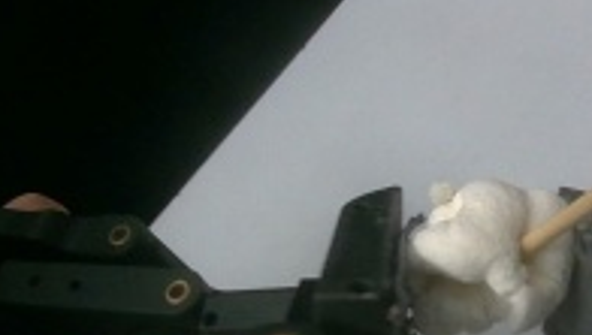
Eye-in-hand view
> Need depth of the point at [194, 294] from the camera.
About 5 in from the camera.
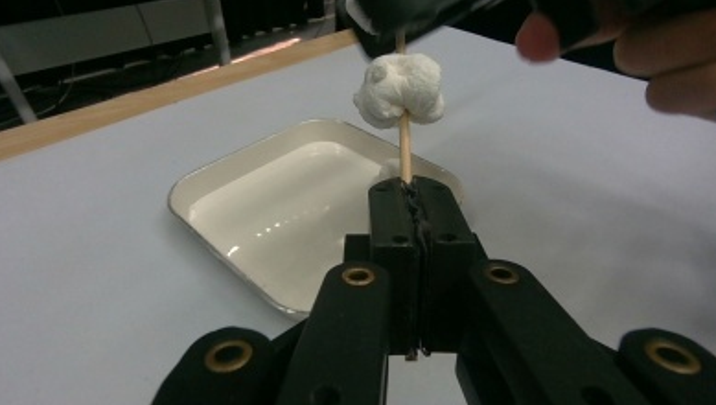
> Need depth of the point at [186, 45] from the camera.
About 79 in from the camera.
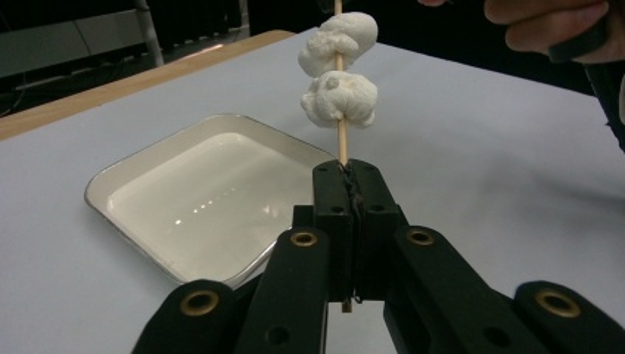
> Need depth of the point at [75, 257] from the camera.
About 8 in from the camera.
